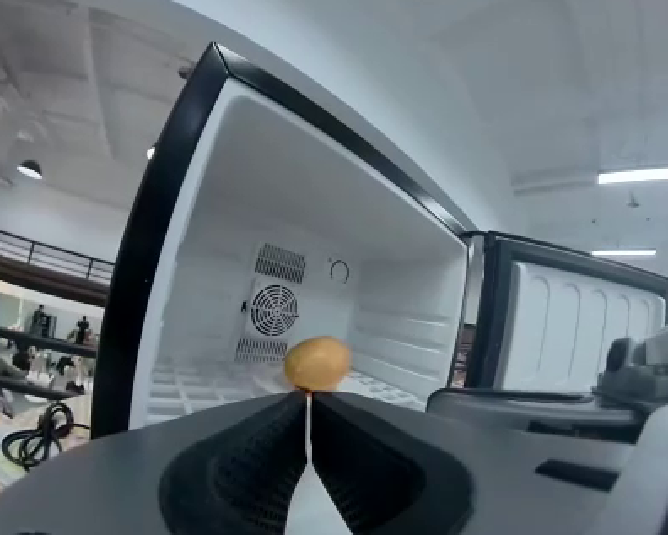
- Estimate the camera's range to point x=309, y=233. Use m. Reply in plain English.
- Point x=309, y=233 appears at a camera distance of 0.419 meters.
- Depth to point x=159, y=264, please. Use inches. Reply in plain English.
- Along the camera's viewing axis, point x=159, y=264 is 4.7 inches out.
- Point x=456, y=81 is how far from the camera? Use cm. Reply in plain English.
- Relative to the camera, point x=456, y=81 sits at a depth of 223.9 centimeters.
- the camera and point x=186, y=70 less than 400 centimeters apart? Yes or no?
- Yes
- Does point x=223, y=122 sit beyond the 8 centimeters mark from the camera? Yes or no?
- Yes
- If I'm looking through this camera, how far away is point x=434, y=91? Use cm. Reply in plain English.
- Point x=434, y=91 lies at roughly 197.8 centimeters from the camera.
